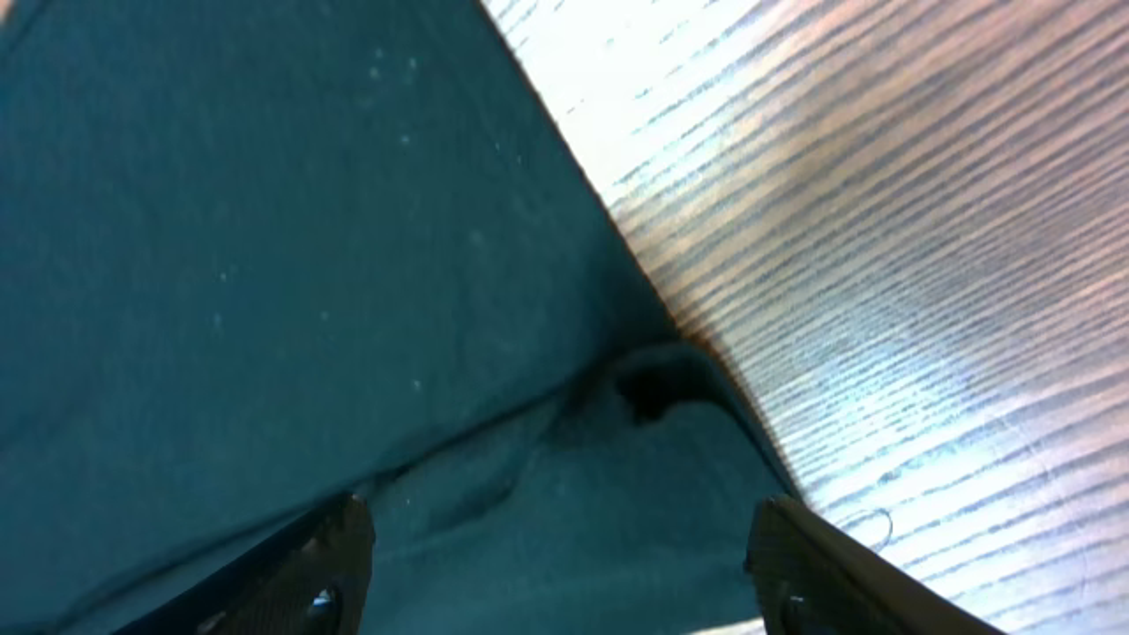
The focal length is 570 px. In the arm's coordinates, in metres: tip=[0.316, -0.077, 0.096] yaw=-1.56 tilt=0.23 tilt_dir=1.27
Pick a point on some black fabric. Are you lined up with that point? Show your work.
Black fabric: at (320, 272)
Going straight down, the gripper lands at: (630, 313)
Offset right in the picture ≈ -0.117 m
Offset up in the picture ≈ 0.005 m
Picture right, in the arm's axes = (cos(yaw), sin(yaw)) = (cos(-1.56), sin(-1.56)) = (0.011, -1.000)
Picture up, in the arm's axes = (-sin(yaw), cos(yaw)) = (1.000, 0.011)
Move = offset right × picture right + offset up × picture up = -0.117 × (0.011, -1.000) + 0.005 × (1.000, 0.011) = (0.004, 0.117) m
Target = tip + move = (0.316, -0.077) + (0.004, 0.117) = (0.320, 0.040) m
Length of the move = √(0.004² + 0.117²) = 0.117 m
Lined up (within 0.02 m)? 0.117 ≥ 0.02, so no
